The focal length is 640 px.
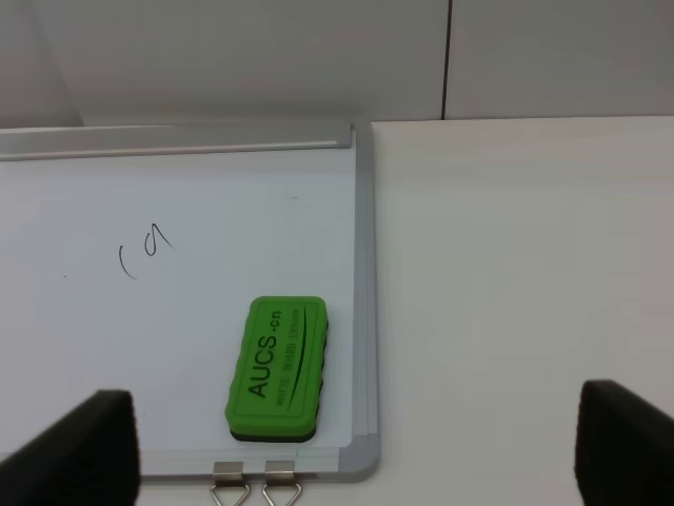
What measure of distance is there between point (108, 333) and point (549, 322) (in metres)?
0.33

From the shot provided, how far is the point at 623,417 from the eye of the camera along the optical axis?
0.10 meters

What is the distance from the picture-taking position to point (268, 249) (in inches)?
21.59

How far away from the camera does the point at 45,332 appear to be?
1.665 ft

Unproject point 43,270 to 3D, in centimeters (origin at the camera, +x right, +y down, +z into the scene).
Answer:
(-25.2, 1.5, 55.2)

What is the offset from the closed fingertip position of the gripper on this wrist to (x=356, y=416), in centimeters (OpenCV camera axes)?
(0.9, 7.9, 30.9)

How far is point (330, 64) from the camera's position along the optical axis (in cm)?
62.9

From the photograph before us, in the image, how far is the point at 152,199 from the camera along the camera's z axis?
60.3cm

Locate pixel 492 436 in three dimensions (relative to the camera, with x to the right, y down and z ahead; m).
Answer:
(0.098, 0.119, 0.417)

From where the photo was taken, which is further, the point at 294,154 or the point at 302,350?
the point at 294,154

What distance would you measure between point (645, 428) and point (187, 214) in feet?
1.73

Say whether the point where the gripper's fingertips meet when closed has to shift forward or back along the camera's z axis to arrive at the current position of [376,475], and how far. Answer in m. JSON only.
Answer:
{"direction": "forward", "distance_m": 0.283}

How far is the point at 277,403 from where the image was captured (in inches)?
16.44

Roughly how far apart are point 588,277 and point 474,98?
234 mm

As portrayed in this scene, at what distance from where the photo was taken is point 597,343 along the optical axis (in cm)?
46.1

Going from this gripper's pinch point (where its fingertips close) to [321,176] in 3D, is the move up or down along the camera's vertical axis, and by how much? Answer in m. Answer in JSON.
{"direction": "up", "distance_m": 0.102}

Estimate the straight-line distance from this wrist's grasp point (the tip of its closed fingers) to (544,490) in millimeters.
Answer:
317

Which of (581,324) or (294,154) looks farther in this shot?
(294,154)

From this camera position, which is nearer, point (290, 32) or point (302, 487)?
point (302, 487)

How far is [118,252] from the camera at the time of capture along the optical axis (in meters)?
0.56

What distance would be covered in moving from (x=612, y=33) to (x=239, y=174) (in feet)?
1.20

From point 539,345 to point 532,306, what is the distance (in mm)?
35

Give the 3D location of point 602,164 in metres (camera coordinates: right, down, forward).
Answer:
(0.239, -0.080, 0.588)

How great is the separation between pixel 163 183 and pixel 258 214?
107 millimetres

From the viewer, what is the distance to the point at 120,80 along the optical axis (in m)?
0.66
